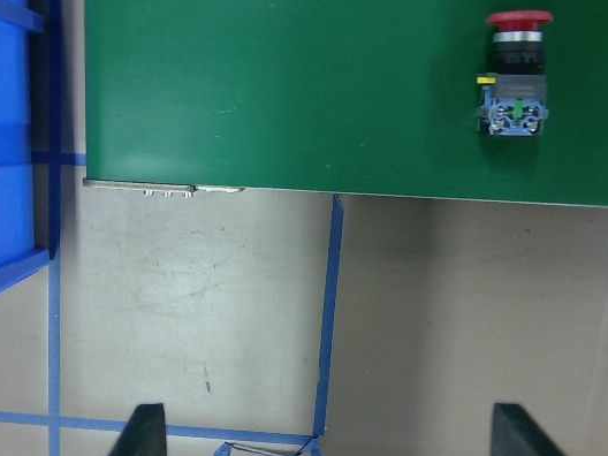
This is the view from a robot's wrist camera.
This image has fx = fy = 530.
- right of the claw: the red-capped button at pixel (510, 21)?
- Yes
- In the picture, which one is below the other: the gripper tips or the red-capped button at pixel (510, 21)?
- The gripper tips
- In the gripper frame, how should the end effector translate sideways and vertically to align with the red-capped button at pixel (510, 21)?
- Right: 128 millimeters; up: 166 millimeters
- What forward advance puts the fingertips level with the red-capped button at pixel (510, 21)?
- 208 millimeters
